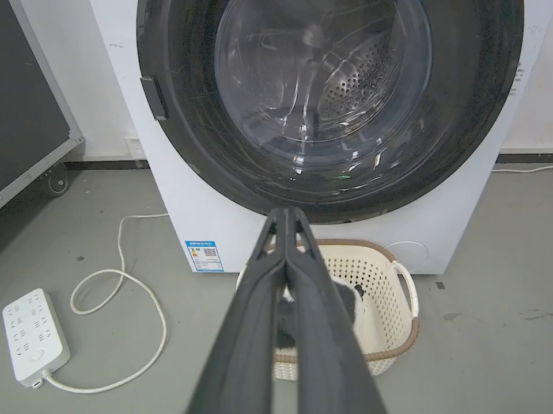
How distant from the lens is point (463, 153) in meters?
0.39

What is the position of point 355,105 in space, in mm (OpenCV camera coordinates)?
(127, -164, 439)

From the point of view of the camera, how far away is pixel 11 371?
0.59m

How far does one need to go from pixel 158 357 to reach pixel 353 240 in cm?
46.7

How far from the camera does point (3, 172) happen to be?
2.746 ft

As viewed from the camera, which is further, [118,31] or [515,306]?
[515,306]

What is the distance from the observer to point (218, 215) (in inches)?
22.61

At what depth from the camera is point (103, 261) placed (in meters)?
0.81

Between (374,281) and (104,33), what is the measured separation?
0.62 metres

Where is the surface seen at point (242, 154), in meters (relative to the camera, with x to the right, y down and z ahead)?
(-0.056, -0.087, 0.465)

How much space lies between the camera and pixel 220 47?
1.289ft

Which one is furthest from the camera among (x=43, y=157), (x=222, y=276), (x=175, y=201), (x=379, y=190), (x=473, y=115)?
(x=43, y=157)

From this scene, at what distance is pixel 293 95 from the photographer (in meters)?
0.44

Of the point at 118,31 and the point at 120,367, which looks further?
the point at 120,367

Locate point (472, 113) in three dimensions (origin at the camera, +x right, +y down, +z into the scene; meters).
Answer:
(0.262, -0.125, 0.351)

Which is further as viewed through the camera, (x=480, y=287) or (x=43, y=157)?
(x=43, y=157)

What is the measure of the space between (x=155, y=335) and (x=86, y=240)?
0.45 meters

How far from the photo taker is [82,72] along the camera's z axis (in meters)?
0.96

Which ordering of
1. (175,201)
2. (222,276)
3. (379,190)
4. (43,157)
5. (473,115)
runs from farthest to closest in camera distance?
(43,157)
(222,276)
(175,201)
(379,190)
(473,115)

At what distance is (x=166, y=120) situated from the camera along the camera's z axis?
42.3cm

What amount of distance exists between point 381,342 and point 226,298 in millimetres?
352

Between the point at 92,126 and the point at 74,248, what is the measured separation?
498mm

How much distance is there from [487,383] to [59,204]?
135.9cm
